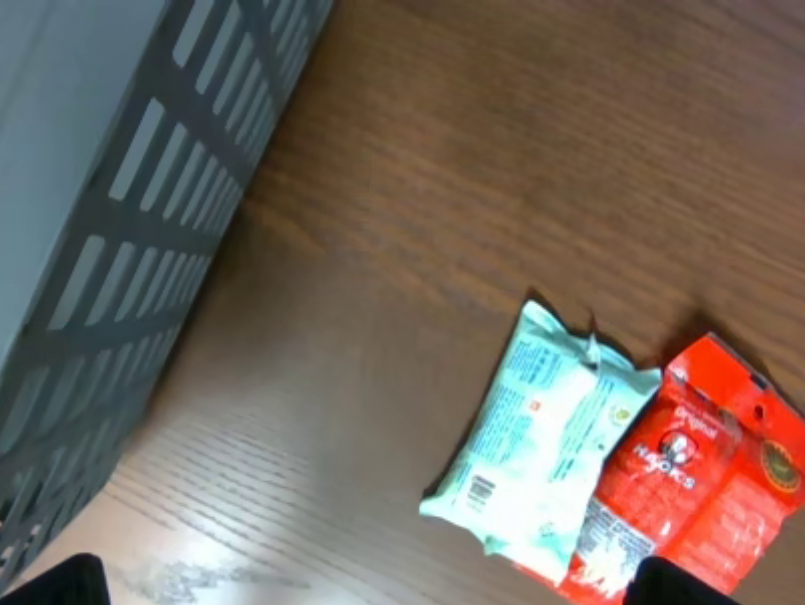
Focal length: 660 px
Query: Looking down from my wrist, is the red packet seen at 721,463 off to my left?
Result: Nope
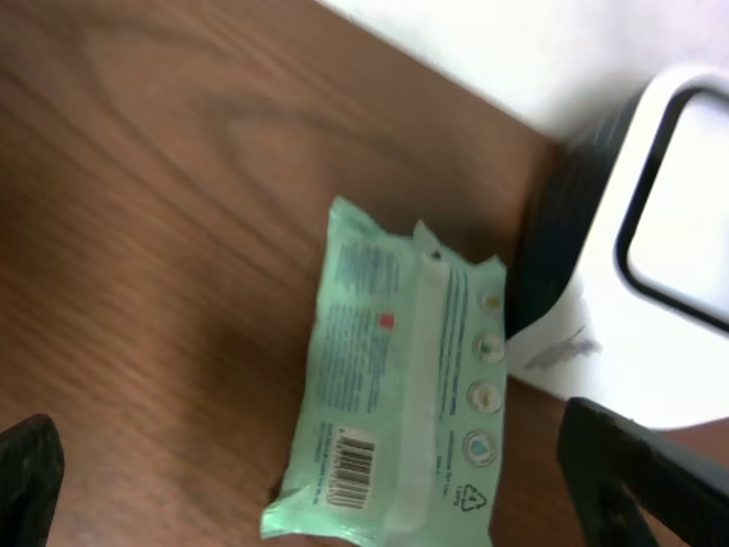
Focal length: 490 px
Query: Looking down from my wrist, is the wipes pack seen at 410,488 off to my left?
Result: Nope
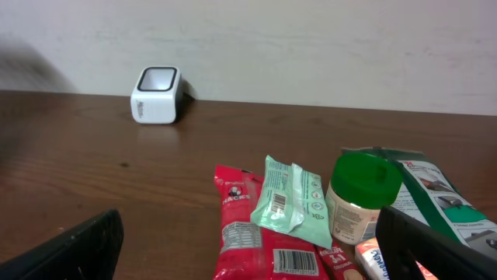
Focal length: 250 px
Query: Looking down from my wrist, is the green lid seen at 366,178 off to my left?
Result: Nope
